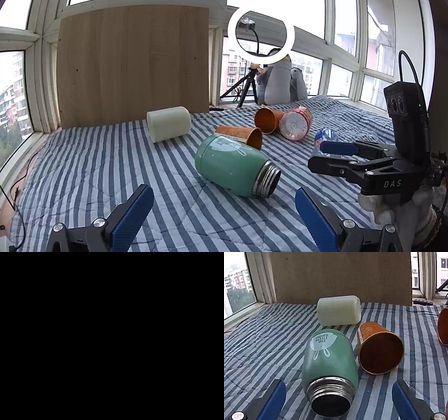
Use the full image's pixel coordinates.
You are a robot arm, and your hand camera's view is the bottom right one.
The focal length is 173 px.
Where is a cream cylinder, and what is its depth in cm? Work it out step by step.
Location: (339, 310)
Endpoints: (338, 296), (340, 325)
Apparent span = √((340 - 338)² + (325 - 296)²) = 29 px
True span ≈ 7.1 cm
Depth = focal length · true span / apparent span = 173 · 7.1 / 29 = 42.4 cm
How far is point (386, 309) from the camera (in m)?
0.486
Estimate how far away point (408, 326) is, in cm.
38.8
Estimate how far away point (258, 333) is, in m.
0.480
